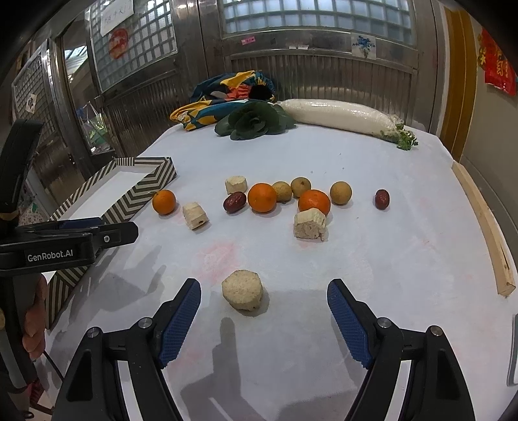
In terms of depth, which comes first from the camera: the orange at x=261, y=195 or the green leafy vegetable at x=256, y=119?
Answer:
orange
For my lab report, what is the width of the orange at x=261, y=195? In millimeters, please. Number only.
Answer:
31
